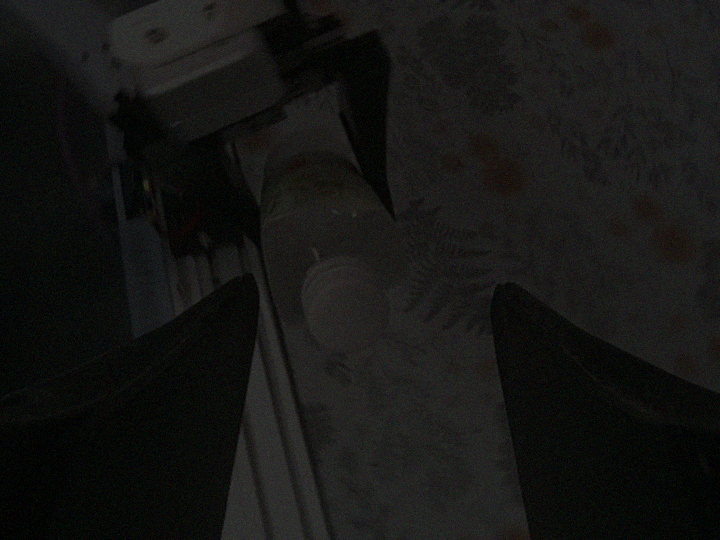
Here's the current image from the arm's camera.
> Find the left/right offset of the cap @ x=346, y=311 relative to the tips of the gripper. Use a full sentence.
Lining my fingers up with the cap @ x=346, y=311 takes a sideways move of 1.1 cm left.
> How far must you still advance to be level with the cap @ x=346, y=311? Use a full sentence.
Looking down the gripper's axis, the fingertips are behind the cap @ x=346, y=311 by 2.6 cm.
